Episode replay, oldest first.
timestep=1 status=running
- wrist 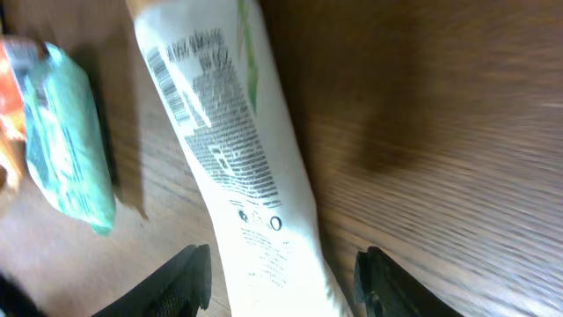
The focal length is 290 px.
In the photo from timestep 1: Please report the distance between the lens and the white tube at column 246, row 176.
The camera is 10.4 centimetres from the white tube at column 246, row 176.
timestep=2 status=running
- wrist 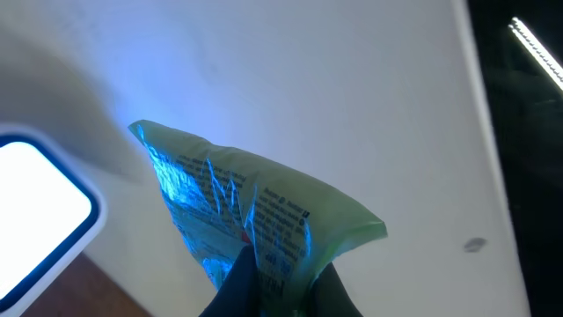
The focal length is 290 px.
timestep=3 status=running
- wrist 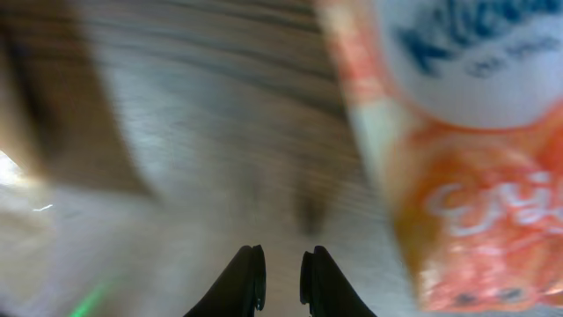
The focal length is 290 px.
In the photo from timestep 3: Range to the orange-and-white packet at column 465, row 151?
About 7.4 centimetres from the camera.
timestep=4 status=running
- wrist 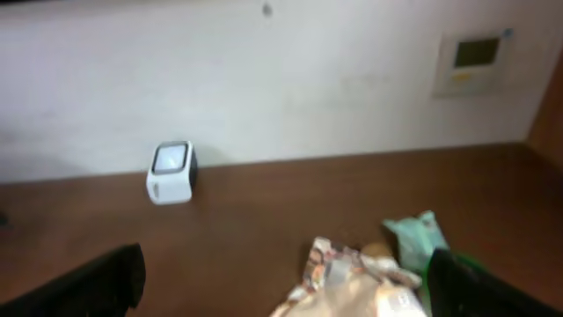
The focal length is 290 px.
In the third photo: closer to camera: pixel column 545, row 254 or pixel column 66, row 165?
Pixel column 545, row 254 is nearer.
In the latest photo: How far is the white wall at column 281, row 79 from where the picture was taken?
The white wall at column 281, row 79 sits about 60.7 centimetres away.
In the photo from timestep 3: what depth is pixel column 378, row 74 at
Around 6.9 centimetres.
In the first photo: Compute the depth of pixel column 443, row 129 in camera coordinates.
The depth is 10.2 centimetres.
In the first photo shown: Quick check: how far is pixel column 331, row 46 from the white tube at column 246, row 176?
It comes to 6.2 centimetres.
